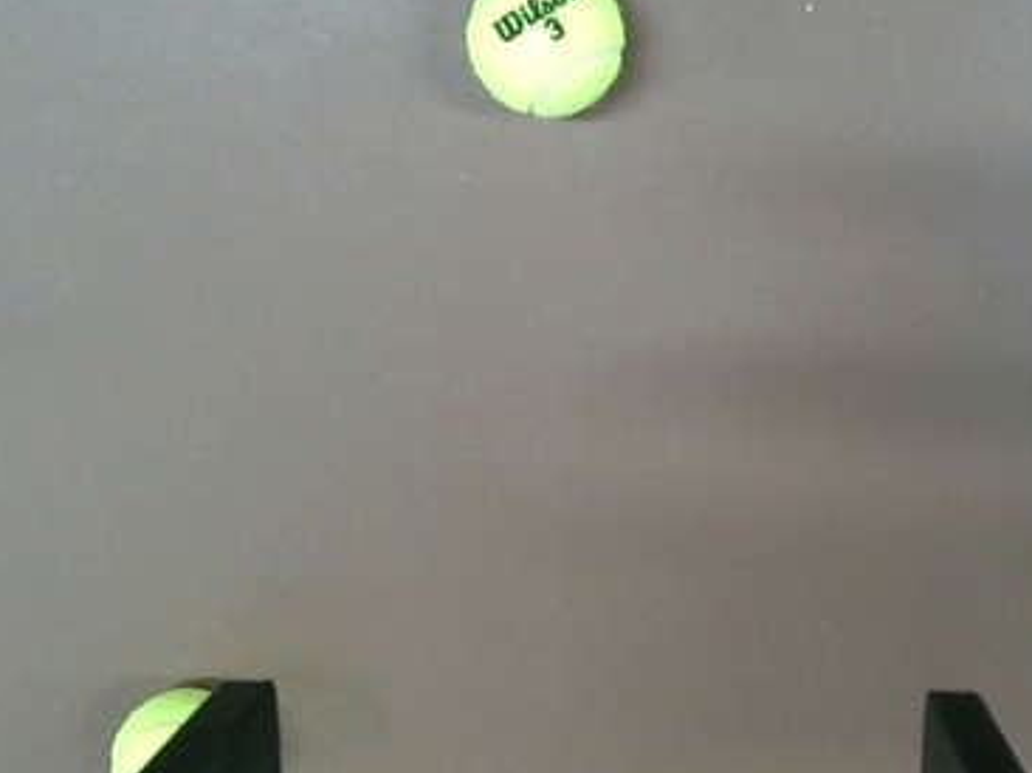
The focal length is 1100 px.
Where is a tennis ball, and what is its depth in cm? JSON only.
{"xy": [545, 29], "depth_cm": 45.6}
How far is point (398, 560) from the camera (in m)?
0.584
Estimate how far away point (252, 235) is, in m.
0.537
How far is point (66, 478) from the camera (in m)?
0.569
